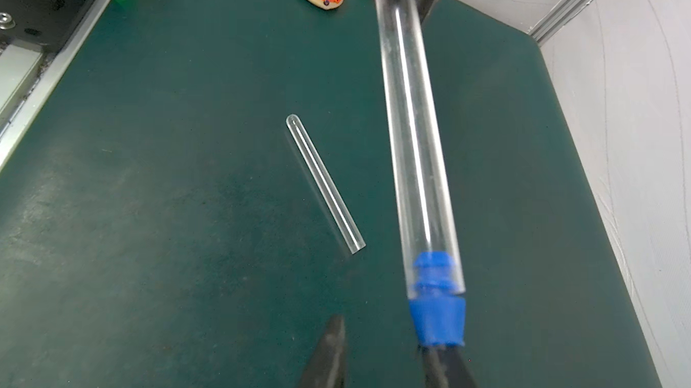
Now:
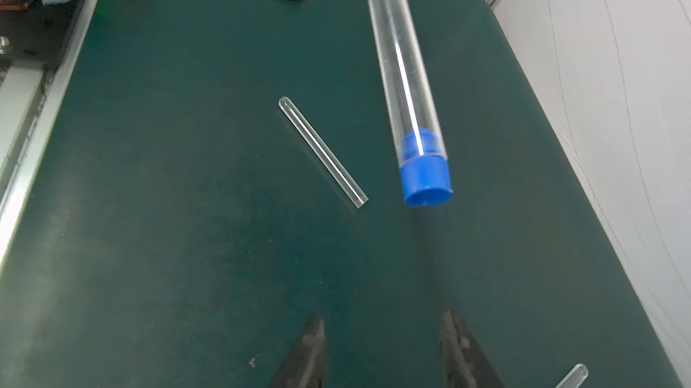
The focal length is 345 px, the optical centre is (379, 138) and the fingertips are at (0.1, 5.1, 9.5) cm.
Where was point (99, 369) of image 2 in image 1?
out of view
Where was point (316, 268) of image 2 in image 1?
[291, 319]
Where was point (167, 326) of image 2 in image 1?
[103, 367]
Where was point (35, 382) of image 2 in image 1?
out of view
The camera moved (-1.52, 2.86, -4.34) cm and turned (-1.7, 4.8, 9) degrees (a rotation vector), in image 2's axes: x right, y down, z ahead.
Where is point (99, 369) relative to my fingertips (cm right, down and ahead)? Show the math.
In image 1: out of view, so can't triangulate
Depth by eye ≈ 22.9 cm
Right of the camera ≈ -18.7 cm
Down from the camera ≈ 14.4 cm
From the fingertips = (right, down, depth) - fingertips = (-18.7, 14.4, 22.9) - (0.1, 5.1, 9.5) = (-18.8, 9.3, 13.4) cm
Would the fingertips close on that exact spot? no
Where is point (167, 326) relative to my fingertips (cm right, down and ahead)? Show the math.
In image 1: (103, 367)
Lens distortion: small
Without the rotation = (103, 367) rotated by (1.7, -4.8, -9) degrees = (101, 412)
Shift in y = 412 - 326 = 86 px
Pixels from centre = 412 - 138 = 274 px
Depth = (focal length * move down - pixels from centre * move ahead) / shift = (345 * 2.86 - 274 * (-4.34)) / 86 = (986.7 - (-1189.16)) / 86 = 2175.86 / 86 = 25.3 cm
Right of the camera ≈ -15.7 cm
Down from the camera ≈ 13.0 cm
From the fingertips = (right, down, depth) - fingertips = (-15.7, 13.0, 25.3) - (0.1, 5.1, 9.5) = (-15.8, 7.9, 15.8) cm
Would the fingertips close on that exact spot? no
